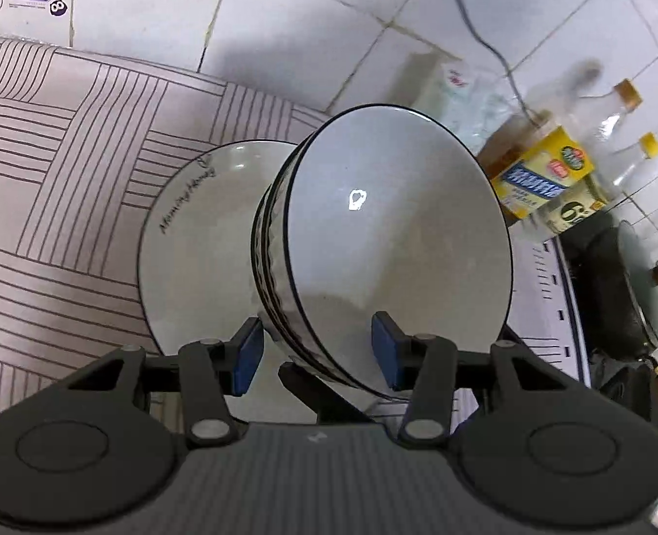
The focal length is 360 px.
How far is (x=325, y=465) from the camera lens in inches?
2.17

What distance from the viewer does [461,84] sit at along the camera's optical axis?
1.015ft

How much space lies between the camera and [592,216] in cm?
60.3

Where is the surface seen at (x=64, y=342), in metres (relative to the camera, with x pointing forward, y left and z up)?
(0.188, 0.171, -0.053)

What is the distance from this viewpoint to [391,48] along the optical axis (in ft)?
1.005

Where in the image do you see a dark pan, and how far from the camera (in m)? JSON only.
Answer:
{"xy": [624, 289], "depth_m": 0.446}

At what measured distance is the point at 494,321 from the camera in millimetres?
158

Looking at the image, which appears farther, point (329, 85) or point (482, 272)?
point (329, 85)

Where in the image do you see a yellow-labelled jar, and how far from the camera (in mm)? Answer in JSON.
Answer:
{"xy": [550, 172], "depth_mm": 359}

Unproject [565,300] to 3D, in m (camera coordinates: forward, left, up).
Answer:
(0.486, -0.372, -0.058)

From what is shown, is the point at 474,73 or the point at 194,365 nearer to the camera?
the point at 194,365

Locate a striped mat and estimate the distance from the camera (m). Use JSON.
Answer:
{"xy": [43, 192], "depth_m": 0.209}

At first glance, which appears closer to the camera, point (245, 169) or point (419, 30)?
point (245, 169)

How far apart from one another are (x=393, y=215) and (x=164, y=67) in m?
0.290

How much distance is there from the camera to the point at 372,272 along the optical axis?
0.554 feet

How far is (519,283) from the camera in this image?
0.431m

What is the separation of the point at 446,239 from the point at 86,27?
0.374 m

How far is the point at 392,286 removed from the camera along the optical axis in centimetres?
17.3

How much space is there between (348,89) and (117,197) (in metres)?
0.257

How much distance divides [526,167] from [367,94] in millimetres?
205
